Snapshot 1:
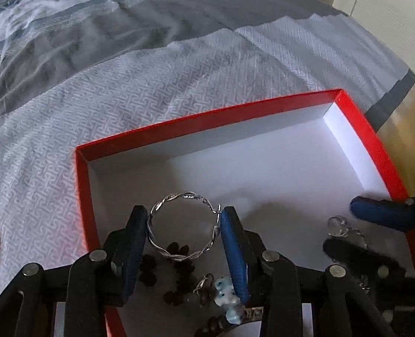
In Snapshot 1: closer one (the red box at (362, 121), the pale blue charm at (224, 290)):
the pale blue charm
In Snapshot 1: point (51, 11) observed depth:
28.6 centimetres
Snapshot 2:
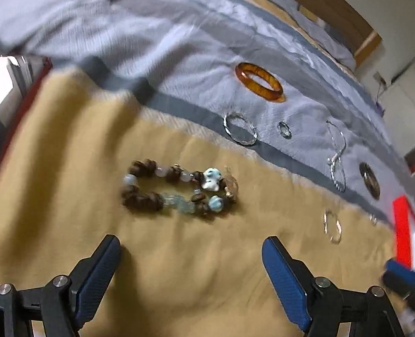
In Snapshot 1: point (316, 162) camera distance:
16.9 centimetres
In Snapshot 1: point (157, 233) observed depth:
13.2 centimetres
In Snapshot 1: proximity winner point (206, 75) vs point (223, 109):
point (223, 109)
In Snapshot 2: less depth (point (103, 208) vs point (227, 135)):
point (103, 208)
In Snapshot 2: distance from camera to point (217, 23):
37.2 centimetres
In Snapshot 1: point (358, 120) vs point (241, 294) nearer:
point (241, 294)
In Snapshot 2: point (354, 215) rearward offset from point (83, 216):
12.5 centimetres
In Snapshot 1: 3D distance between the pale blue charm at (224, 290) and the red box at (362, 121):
16.0 centimetres
